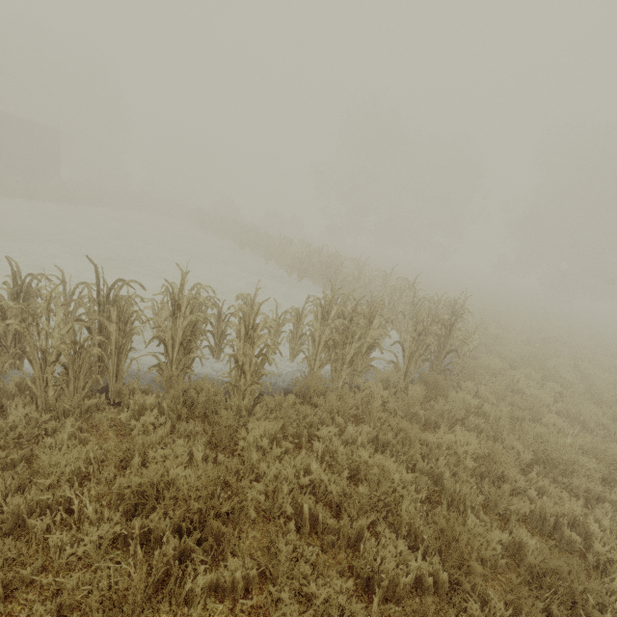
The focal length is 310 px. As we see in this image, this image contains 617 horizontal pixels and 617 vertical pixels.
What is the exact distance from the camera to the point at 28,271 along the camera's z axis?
10.2m

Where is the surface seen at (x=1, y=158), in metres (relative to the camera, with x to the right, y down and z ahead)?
(-22.46, -10.96, 22.56)

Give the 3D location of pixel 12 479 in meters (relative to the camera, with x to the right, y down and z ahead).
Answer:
(-2.75, 1.59, 2.86)

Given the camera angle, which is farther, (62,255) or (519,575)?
(62,255)

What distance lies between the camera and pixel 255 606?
8.61 feet

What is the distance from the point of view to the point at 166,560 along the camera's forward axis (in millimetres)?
2633

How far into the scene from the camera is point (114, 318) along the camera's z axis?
4344mm

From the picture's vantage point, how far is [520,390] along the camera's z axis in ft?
26.0

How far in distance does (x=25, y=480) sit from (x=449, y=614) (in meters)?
4.06

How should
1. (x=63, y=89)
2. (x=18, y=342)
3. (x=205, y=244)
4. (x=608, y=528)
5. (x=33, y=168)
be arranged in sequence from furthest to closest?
(x=63, y=89) → (x=33, y=168) → (x=205, y=244) → (x=18, y=342) → (x=608, y=528)

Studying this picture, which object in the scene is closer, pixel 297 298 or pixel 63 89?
pixel 297 298

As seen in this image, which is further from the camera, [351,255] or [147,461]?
[351,255]

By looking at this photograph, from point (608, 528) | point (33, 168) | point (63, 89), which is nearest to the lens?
point (608, 528)

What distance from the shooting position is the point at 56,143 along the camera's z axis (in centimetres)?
2572

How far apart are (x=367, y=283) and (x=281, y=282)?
4.36 metres

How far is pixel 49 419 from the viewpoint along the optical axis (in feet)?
13.1

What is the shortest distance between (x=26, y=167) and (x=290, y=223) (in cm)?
2732

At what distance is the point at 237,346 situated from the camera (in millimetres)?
4727

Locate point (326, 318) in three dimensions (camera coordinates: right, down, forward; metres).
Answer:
(0.36, 0.20, 6.23)
